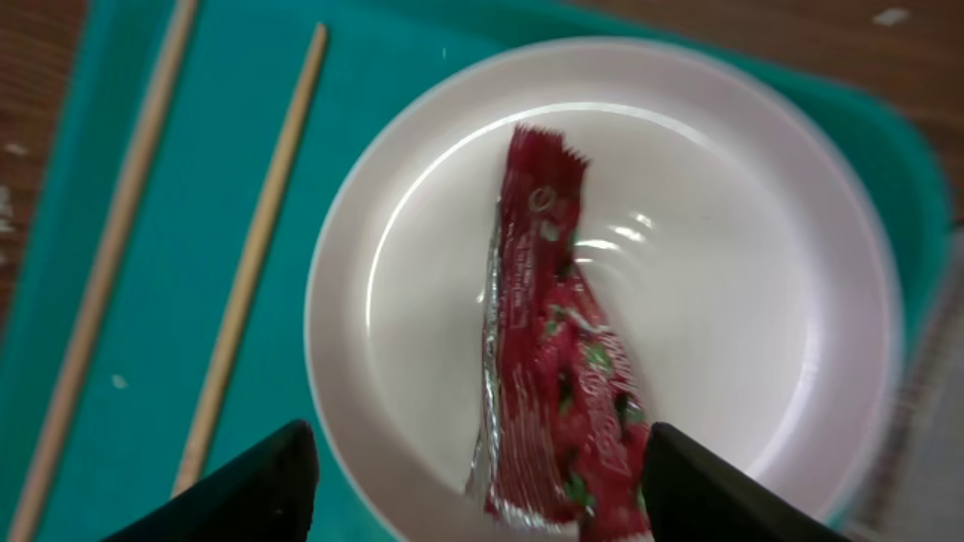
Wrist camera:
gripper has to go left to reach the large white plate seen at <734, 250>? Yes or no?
no
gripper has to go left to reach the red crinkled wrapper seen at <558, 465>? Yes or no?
no
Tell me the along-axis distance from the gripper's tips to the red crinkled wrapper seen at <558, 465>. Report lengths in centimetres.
5.1 cm
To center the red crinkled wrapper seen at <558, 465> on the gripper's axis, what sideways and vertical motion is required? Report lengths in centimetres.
right 2.7 cm; down 5.8 cm
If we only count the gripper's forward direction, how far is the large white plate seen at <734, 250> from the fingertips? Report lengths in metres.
0.078 m
